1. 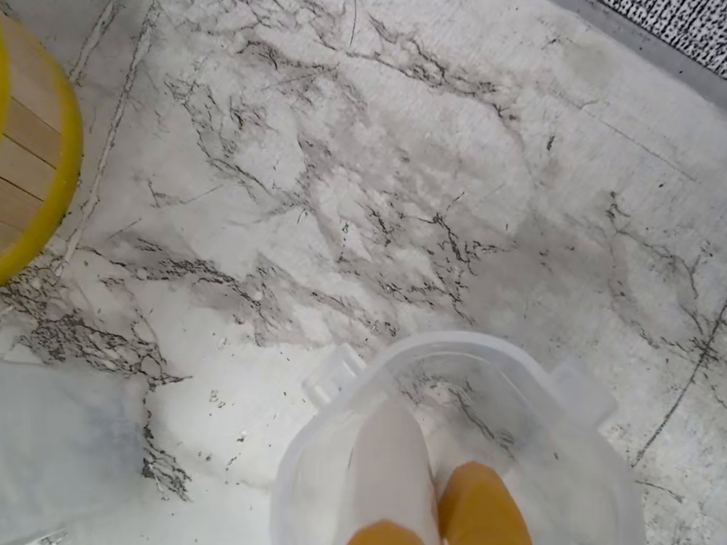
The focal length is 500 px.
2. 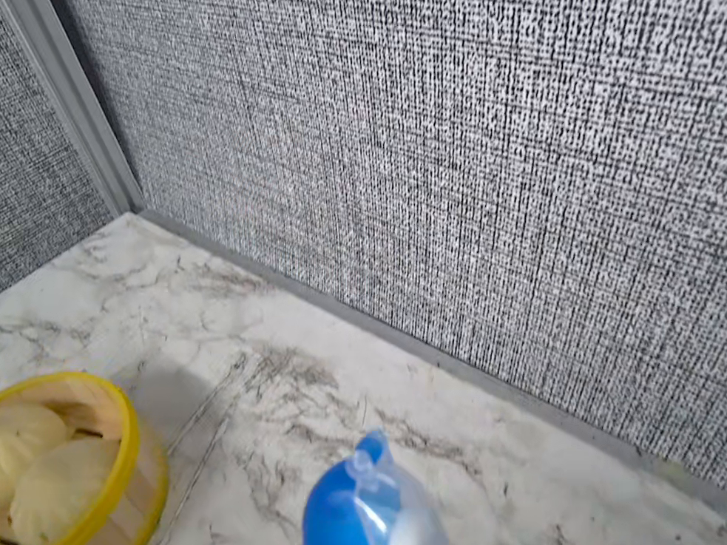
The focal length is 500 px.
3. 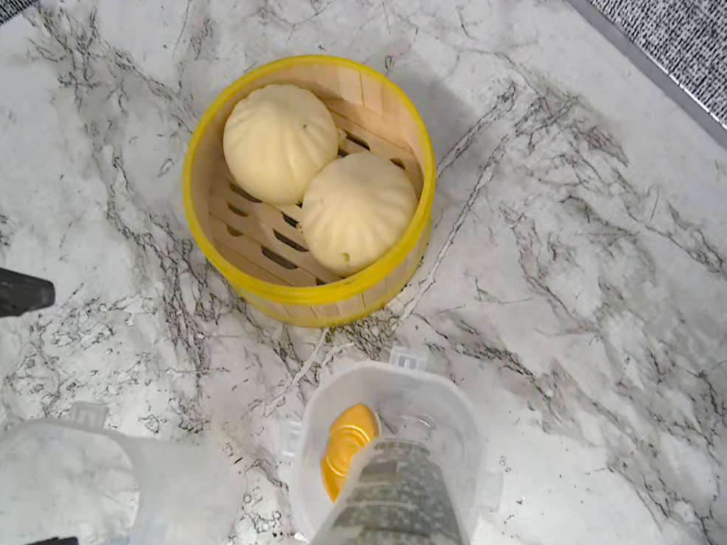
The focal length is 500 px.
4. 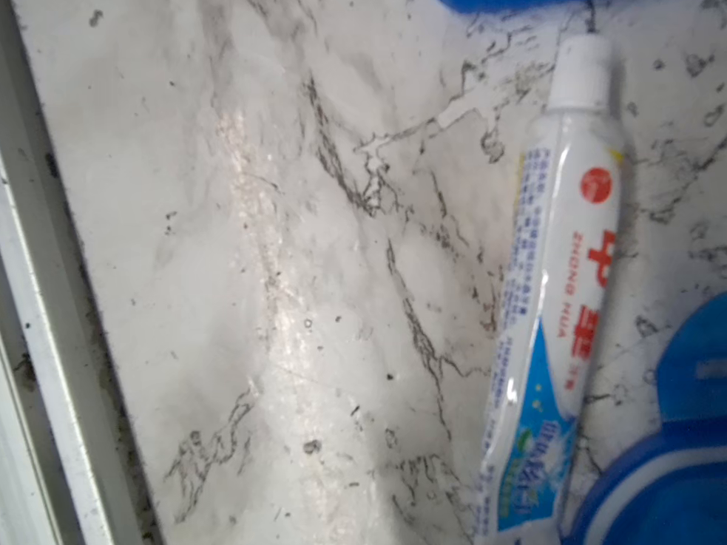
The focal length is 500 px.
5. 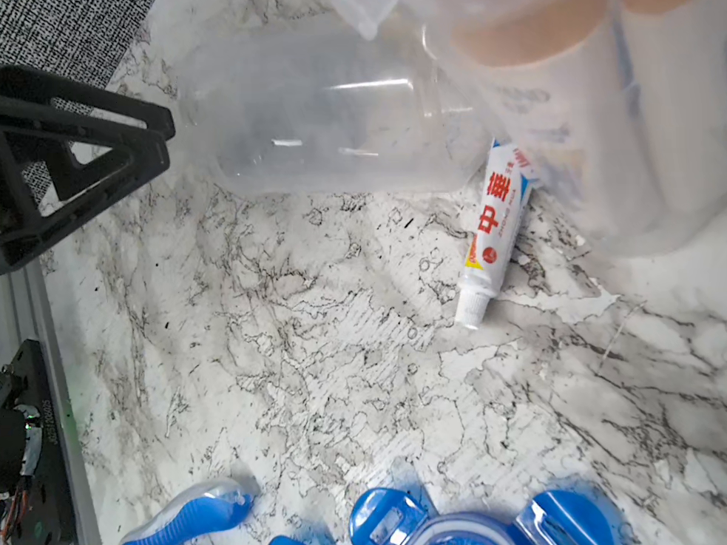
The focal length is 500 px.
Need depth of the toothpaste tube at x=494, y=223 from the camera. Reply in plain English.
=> It's 20.1cm away.
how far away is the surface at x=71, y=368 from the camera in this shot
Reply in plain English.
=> Around 42.5cm.
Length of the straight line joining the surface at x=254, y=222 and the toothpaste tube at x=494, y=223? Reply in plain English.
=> My estimate is 17.8cm.
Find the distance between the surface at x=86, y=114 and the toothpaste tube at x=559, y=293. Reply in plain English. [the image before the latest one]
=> Estimated: 12.5cm.
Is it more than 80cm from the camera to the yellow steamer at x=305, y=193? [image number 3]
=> Nope.
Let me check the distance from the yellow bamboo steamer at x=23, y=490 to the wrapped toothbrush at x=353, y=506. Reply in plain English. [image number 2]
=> Somewhere around 35.8cm.
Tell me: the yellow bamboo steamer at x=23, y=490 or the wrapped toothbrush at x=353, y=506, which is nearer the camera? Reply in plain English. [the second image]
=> The wrapped toothbrush is closer to the camera.
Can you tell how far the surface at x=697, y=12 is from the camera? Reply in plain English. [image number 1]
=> 27.3cm or so.
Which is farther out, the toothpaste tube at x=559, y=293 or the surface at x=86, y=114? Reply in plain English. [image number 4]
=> Farther: the surface at x=86, y=114
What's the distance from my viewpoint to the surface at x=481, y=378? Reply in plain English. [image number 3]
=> I'd estimate 33.6cm.
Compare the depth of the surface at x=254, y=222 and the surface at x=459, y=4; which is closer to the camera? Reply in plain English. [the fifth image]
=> Closer: the surface at x=459, y=4
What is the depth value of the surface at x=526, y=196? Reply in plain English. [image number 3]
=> The camera is 38.0cm from the surface at x=526, y=196.
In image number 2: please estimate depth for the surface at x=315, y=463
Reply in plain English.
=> 39.1cm from the camera.
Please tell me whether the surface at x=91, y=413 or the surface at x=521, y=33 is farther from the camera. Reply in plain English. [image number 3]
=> Probably the surface at x=521, y=33.
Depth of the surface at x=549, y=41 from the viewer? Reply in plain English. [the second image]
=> Roughly 29.3cm.
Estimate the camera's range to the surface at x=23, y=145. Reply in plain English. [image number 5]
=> 21.6cm, roughly.
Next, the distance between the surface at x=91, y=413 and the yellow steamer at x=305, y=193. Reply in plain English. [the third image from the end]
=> Around 20.9cm, point to point.
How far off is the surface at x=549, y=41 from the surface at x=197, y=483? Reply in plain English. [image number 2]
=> 38.4cm
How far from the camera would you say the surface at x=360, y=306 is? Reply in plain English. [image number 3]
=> About 32.5cm from the camera.
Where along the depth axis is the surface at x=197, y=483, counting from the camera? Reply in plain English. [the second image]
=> Somewhere near 39.2cm.
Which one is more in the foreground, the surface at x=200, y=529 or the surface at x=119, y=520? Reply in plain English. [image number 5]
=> The surface at x=200, y=529 is in front.
